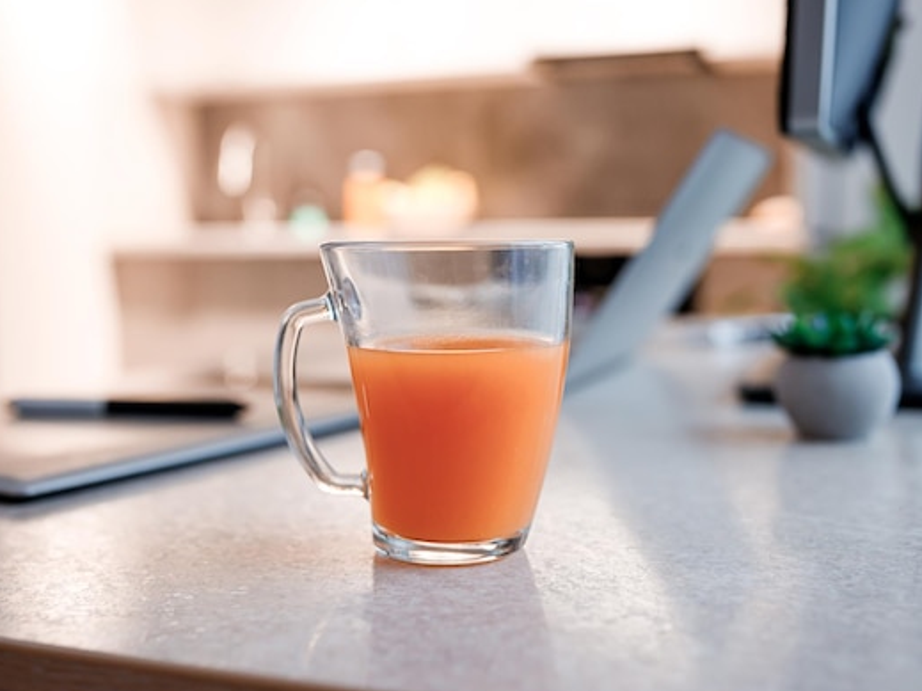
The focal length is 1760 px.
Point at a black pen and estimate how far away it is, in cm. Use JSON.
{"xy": [125, 407], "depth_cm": 94.4}
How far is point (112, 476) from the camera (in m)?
0.782
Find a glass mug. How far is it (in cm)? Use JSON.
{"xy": [441, 388], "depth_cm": 62.1}
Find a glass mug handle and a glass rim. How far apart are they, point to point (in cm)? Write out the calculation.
Glass mug handle: at (294, 402), depth ~ 65.2 cm
Glass rim: at (450, 246), depth ~ 60.5 cm
Difference in the image plane ~ 8.0 cm
Depth difference = 65.2 - 60.5 = 4.7 cm
Total distance = sqrt(difference in the image plane**2 + depth difference**2) = sqrt(8.0**2 + 4.7**2) = 9.3 cm
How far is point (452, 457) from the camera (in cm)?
62.5
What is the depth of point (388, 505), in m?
0.638
